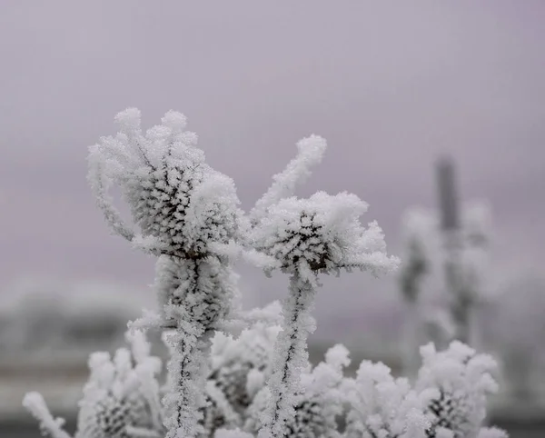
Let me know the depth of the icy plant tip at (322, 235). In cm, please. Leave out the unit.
41.3
